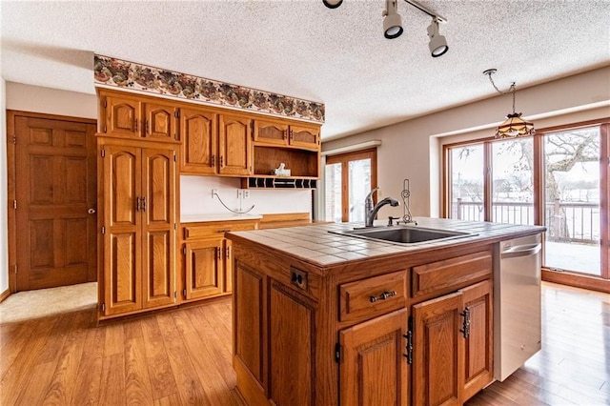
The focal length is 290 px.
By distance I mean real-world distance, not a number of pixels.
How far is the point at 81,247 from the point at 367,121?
478 centimetres

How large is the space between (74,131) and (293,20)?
3.31m

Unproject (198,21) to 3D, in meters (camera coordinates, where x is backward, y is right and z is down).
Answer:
(-2.21, -0.81, -1.38)

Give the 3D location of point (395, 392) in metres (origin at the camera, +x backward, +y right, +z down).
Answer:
(-1.22, 0.38, 0.79)

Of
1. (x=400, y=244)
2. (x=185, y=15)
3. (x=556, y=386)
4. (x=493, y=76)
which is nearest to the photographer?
(x=400, y=244)

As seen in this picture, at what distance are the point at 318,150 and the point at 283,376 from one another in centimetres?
334

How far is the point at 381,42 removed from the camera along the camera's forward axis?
252cm

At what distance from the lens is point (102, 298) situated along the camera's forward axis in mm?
2639

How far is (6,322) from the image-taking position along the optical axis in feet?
8.65

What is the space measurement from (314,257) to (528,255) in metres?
1.57

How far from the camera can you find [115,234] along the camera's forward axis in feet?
8.80

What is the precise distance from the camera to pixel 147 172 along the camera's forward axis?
282 cm

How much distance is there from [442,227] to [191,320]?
2373 mm

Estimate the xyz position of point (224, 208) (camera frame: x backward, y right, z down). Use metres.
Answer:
(-3.63, -1.01, 0.07)

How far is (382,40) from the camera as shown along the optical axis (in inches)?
98.0

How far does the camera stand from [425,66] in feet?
9.81

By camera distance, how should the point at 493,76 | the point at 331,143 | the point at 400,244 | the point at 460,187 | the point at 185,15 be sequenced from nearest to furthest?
1. the point at 400,244
2. the point at 185,15
3. the point at 493,76
4. the point at 460,187
5. the point at 331,143

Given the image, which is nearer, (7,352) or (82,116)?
(7,352)

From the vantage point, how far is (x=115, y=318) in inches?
107

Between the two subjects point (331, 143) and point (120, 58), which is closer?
point (120, 58)

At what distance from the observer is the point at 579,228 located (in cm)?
362

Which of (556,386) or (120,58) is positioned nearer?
(556,386)

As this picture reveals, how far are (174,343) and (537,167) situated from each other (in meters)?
4.69
